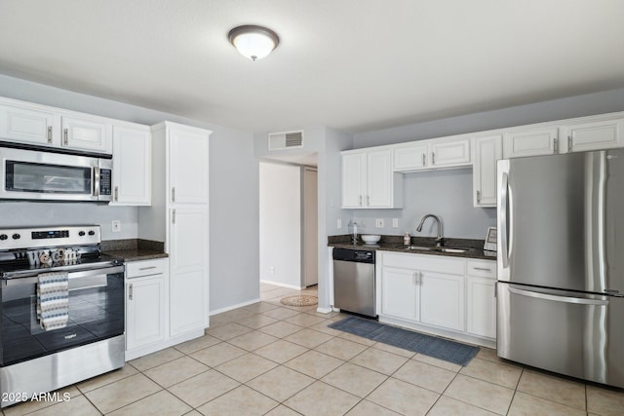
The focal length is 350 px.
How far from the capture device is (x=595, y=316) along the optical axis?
2611 millimetres

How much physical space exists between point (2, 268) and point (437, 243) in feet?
13.7

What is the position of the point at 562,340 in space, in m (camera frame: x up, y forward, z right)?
(-1.05, 2.74, 1.98)

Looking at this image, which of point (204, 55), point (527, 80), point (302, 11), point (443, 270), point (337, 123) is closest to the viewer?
point (302, 11)

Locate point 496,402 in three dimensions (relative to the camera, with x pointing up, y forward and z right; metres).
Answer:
(-1.38, 2.45, 1.31)

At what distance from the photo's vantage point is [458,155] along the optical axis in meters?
3.85

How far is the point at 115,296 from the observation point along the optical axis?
296cm

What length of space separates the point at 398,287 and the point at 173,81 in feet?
10.4

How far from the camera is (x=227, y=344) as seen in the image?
350cm

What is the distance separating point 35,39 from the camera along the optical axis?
2.32m

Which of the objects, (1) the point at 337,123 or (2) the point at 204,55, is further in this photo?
(1) the point at 337,123

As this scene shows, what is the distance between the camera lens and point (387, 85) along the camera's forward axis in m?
3.17

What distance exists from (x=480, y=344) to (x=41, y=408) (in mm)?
3721

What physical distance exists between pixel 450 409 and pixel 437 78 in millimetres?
2587

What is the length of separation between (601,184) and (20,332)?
437cm

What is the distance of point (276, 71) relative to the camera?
2.83 meters

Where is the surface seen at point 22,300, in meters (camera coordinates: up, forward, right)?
(-0.66, 2.48, -2.07)

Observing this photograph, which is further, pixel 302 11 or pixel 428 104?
pixel 428 104

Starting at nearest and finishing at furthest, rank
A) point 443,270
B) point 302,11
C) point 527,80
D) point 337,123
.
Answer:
point 302,11, point 527,80, point 443,270, point 337,123

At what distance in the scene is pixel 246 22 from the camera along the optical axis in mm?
2117

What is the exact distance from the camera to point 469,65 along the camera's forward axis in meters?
2.74

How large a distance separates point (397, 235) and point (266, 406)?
2906mm

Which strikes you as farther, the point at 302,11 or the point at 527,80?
the point at 527,80
